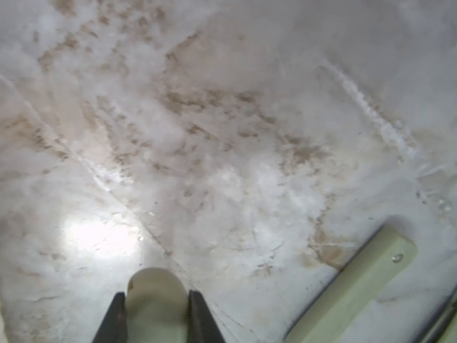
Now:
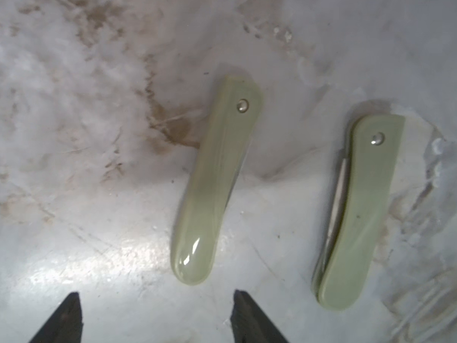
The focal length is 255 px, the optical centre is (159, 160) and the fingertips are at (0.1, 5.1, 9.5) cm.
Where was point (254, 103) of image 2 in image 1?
[406, 258]
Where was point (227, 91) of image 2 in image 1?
[390, 245]
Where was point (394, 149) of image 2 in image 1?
out of view
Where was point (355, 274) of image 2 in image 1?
out of view
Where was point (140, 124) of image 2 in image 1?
[301, 242]
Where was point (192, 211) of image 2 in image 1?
[322, 320]
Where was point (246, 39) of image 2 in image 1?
[413, 202]
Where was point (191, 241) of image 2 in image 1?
[309, 338]
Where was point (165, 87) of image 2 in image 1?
[334, 220]
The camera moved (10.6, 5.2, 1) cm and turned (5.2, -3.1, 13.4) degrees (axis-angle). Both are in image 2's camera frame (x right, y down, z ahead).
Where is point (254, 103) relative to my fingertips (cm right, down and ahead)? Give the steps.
In image 1: (406, 258)
Lens distortion: small
With the camera's turn undone = (406, 258) rotated by (-5.2, 3.1, -13.4) degrees = (463, 224)
Parallax in x = 463 - 254 = 209 px
Pixels from centre = 463 - 159 = 304 px
Depth = (focal length · move right - pixels from centre · move ahead) / parallax = (255 · 10.6 - 304 · 1) / 209 = (2703 - 304) / 209 = 2399 / 209 = 11.5 cm
Right of the camera ≈ 4.3 cm
Down from the camera ≈ -2.4 cm
From the fingertips = (right, down, depth) - fingertips = (4.3, -2.4, 11.5) - (0.1, 5.1, 9.5) = (4.2, -7.5, 2.0) cm
Between the fingers? no
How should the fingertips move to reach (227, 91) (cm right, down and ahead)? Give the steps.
In image 1: (390, 245)
Lens distortion: small
With the camera's turn undone = (390, 245) rotated by (-5.2, 3.1, -13.4) degrees = (441, 214)
Parallax in x = 441 - 227 = 214 px
Pixels from centre = 441 - 159 = 282 px
Depth = (focal length · move right - pixels from centre · move ahead) / parallax = (255 · 10.6 - 282 · 1) / 214 = (2703 - 282) / 214 = 2421 / 214 = 11.3 cm
Right of the camera ≈ 3.0 cm
Down from the camera ≈ -2.8 cm
From the fingertips = (right, down, depth) - fingertips = (3.0, -2.8, 11.3) - (0.1, 5.1, 9.5) = (2.9, -7.9, 1.8) cm
Between the fingers? no
